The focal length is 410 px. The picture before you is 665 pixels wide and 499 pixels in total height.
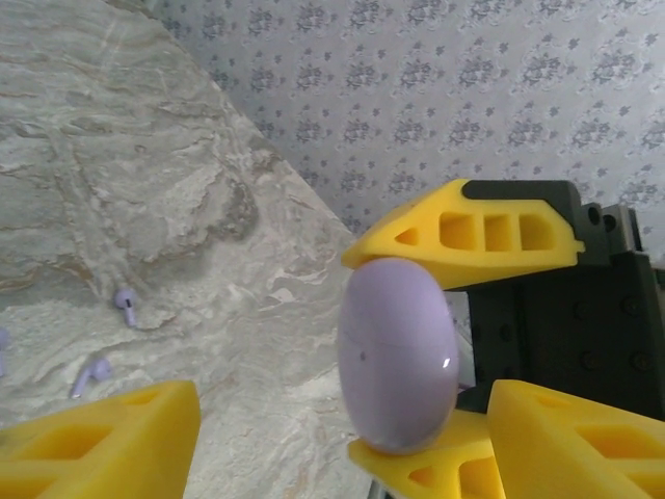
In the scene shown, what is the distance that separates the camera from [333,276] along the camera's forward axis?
1.938ft

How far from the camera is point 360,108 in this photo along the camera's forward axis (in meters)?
0.67

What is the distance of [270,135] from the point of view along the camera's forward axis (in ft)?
2.45

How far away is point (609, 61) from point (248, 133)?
0.52 meters

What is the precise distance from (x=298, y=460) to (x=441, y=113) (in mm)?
524

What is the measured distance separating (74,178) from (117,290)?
0.400 feet

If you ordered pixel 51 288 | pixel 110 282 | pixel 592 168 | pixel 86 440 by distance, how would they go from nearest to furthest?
1. pixel 86 440
2. pixel 51 288
3. pixel 110 282
4. pixel 592 168

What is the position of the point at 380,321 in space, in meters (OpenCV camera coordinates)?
(0.012, 0.018, 0.100)

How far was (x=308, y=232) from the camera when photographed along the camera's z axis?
606 mm

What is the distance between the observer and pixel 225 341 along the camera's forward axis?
404 mm

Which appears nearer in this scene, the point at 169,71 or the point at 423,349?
the point at 423,349

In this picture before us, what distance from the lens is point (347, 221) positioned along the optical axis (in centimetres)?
77.3

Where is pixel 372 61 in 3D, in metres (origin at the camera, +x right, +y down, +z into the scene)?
(0.066, -0.294, 0.636)

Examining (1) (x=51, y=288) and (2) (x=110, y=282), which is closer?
(1) (x=51, y=288)

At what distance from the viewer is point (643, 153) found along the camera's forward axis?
57.1 centimetres

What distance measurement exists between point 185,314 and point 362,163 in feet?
1.42

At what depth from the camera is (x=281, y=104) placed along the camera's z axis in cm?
71.4

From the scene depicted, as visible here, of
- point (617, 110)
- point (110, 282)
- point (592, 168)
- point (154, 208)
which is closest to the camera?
point (110, 282)

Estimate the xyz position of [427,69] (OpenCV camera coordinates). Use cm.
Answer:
(14.8, -27.4, 61.5)

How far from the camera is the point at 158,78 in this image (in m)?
0.56

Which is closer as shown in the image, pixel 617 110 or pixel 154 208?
pixel 154 208

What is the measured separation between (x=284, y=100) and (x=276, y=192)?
20.5cm

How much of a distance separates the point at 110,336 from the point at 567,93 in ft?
2.09
